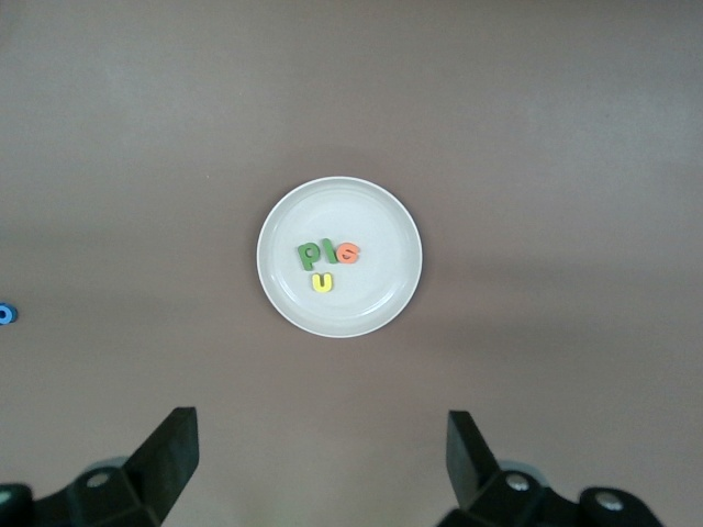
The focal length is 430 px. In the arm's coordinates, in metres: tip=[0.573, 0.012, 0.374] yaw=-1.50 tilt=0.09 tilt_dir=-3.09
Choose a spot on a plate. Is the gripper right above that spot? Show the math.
Plate: pixel (341, 247)
Where the gripper would land: (342, 253)
Error right in the image ≈ -0.002 m
Error up in the image ≈ 0.007 m
Image right, in the arm's axes = (cos(yaw), sin(yaw)) = (cos(-1.50), sin(-1.50)) = (0.071, -0.997)
Image up, in the arm's axes = (-sin(yaw), cos(yaw)) = (0.997, 0.071)
Move = error right × image right + error up × image up = -0.002 × (0.071, -0.997) + 0.007 × (0.997, 0.071) = (0.007, 0.002) m
Goal = tip + move = (0.573, 0.012) + (0.007, 0.002) = (0.580, 0.014) m
Distance to move = √(0.007² + 0.002²) = 0.007 m
Lined up (within 0.02 m)? 0.007 < 0.02, so yes
